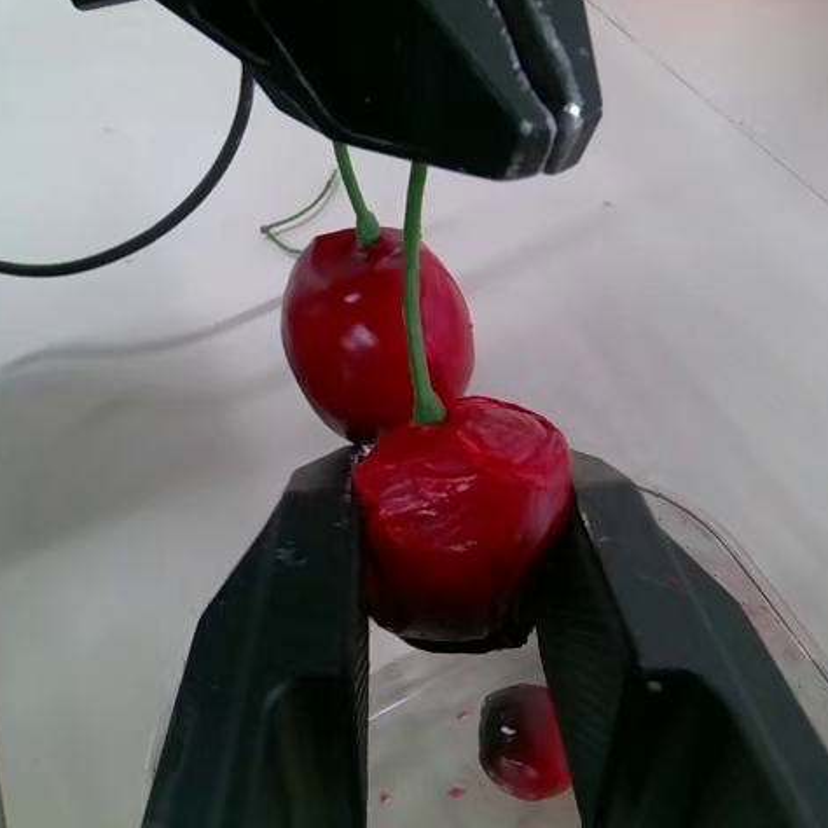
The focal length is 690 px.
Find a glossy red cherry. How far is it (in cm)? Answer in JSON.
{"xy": [467, 496], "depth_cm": 7.1}
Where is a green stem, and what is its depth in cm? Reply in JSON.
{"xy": [427, 404], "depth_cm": 8.1}
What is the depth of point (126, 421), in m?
0.282
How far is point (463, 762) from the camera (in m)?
0.203
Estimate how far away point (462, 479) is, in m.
0.072
